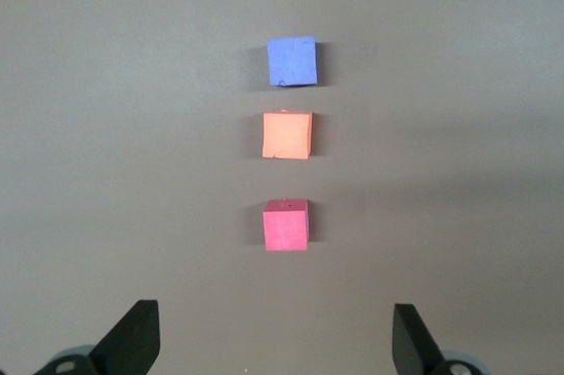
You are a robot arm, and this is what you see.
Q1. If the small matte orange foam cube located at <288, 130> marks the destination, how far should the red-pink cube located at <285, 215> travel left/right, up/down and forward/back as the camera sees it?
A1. 0.5 cm to the right / 11.7 cm up / 2.2 cm back

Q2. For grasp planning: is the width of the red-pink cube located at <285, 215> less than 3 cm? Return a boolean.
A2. False

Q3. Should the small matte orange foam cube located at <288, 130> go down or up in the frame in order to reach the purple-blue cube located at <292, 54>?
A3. Up

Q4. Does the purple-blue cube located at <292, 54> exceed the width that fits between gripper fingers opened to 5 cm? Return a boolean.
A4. True

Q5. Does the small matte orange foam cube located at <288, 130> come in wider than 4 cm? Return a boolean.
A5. True

